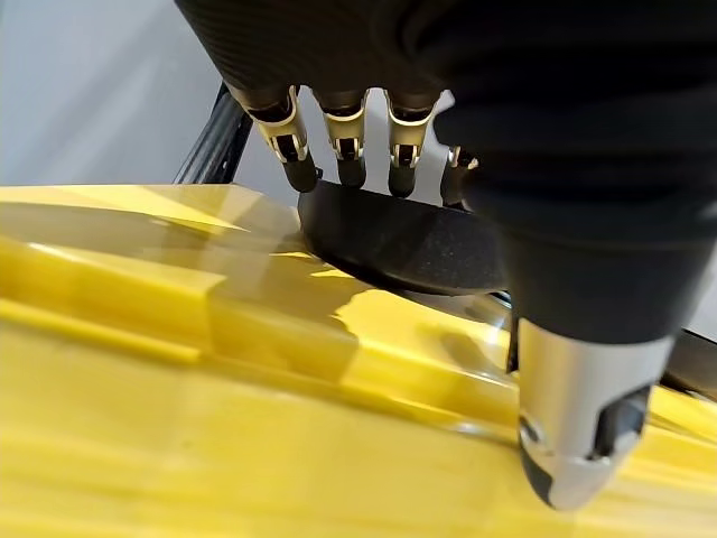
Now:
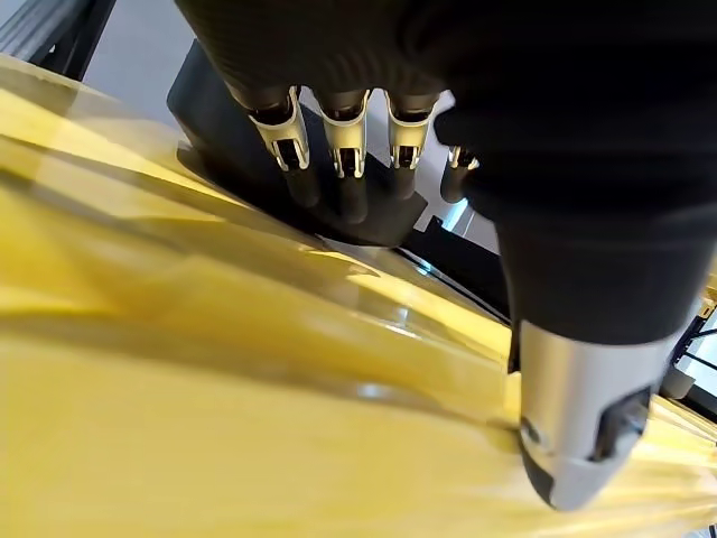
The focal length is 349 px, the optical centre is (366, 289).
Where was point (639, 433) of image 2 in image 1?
on the gripper
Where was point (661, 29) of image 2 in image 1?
on the gripper
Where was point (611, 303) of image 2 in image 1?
on the gripper
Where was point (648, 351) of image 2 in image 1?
on the gripper
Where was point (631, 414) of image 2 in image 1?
on the gripper
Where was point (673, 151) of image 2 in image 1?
on the gripper
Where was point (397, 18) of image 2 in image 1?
on the gripper
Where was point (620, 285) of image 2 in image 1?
on the gripper
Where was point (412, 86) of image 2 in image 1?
on the gripper
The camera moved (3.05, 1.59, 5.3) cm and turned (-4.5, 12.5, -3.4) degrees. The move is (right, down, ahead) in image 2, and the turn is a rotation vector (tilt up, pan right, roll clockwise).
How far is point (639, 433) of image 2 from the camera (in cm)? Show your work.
In image 1: it moves with the camera, so can't triangulate
Depth by eye: about 7.3 cm
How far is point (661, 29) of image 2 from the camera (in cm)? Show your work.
In image 1: it moves with the camera, so can't triangulate
Depth by eye: about 3.8 cm
